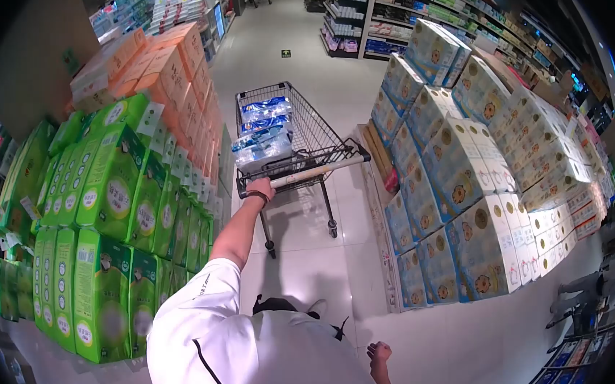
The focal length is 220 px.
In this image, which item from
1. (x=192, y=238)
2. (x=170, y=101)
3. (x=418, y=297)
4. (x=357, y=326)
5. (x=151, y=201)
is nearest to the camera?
(x=151, y=201)

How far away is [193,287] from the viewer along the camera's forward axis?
0.956 ft

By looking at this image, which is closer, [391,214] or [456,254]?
[456,254]

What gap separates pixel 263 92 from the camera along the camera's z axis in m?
1.290

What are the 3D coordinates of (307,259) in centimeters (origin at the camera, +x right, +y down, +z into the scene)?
(0.4, 49.0, 158.1)

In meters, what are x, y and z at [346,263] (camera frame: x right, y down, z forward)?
(0.287, 0.523, 1.559)

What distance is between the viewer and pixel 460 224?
741 mm

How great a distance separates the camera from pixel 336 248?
1.618 meters

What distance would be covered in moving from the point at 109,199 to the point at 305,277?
1349 mm

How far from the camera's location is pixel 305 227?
66.31 inches

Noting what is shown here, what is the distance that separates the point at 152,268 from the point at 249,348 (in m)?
0.539

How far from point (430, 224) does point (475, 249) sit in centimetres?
33.0

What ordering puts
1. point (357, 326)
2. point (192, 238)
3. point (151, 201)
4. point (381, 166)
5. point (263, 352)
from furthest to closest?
point (381, 166) → point (357, 326) → point (192, 238) → point (151, 201) → point (263, 352)

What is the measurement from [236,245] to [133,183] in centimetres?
41.4

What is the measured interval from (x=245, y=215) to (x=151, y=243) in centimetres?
38.5

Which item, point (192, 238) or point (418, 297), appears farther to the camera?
point (418, 297)

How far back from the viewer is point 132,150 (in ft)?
1.705

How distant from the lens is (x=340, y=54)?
2.715 m

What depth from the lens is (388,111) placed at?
141.2cm

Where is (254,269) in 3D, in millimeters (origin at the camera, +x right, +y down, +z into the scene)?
(-380, 552, 1501)

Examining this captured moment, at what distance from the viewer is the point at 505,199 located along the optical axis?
1.935 ft

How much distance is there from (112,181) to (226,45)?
3.578m

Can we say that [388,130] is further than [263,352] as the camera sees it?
Yes
